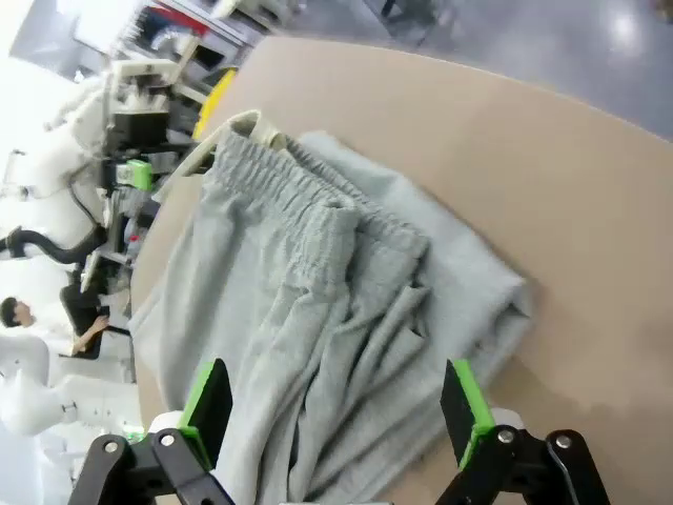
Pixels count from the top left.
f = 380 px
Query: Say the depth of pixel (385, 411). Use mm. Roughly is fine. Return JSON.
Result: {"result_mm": 204}
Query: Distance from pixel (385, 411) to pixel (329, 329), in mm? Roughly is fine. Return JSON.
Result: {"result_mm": 58}
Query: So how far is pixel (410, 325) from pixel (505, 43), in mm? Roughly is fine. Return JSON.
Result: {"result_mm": 1621}
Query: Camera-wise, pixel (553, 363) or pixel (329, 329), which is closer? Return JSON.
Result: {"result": "pixel (553, 363)"}
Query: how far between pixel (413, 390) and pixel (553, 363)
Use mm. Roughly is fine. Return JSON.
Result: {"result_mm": 78}
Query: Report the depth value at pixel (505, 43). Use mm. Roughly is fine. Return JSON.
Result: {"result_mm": 1318}
